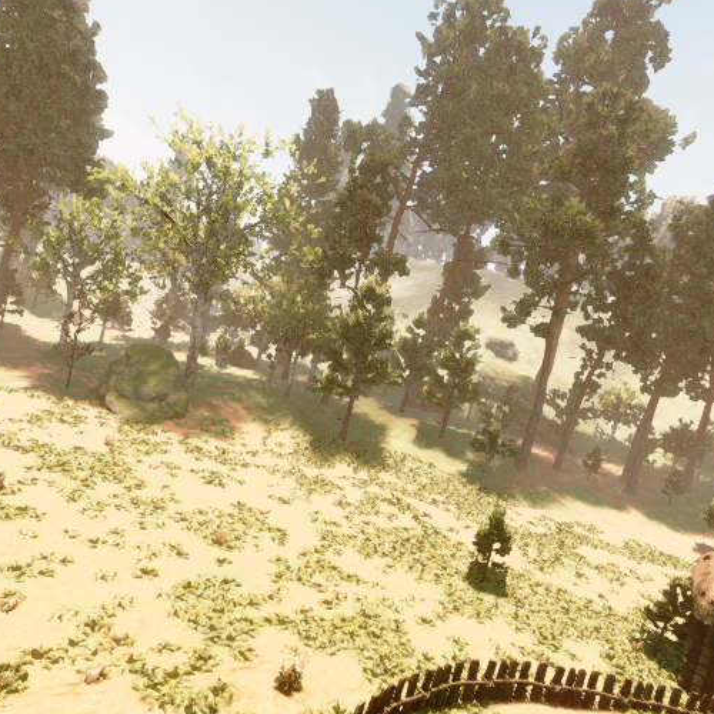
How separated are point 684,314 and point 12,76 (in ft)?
203

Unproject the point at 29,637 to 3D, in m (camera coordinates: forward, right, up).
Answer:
(11.47, -8.22, -7.08)

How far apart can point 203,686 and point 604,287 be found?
44.0 meters

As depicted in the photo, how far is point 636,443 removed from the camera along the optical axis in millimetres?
49569

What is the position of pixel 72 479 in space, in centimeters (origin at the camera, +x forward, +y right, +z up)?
(2075, -1279, -556)

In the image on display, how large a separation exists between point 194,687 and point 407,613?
912cm

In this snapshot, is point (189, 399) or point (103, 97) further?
point (103, 97)

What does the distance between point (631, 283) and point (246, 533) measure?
4039 cm

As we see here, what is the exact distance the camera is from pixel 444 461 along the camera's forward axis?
39628mm

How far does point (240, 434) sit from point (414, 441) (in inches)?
644

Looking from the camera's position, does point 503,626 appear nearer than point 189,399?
Yes

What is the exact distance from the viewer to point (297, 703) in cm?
1076

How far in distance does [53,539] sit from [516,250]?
42905 millimetres

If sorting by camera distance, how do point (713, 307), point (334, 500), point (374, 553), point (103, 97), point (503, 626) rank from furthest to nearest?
point (103, 97), point (713, 307), point (334, 500), point (374, 553), point (503, 626)

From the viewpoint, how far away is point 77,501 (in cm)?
1905

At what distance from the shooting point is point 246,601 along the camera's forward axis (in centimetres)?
1533

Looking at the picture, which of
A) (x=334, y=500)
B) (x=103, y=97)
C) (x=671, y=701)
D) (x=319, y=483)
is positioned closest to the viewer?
(x=671, y=701)

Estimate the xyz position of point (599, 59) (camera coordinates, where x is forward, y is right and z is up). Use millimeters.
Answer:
(55409, 29133, 35591)

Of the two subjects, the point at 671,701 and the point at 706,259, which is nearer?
the point at 671,701

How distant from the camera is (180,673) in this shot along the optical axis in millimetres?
10782

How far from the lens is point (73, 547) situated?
52.3 ft

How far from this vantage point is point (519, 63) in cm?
5431

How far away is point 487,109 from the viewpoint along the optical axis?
5507cm
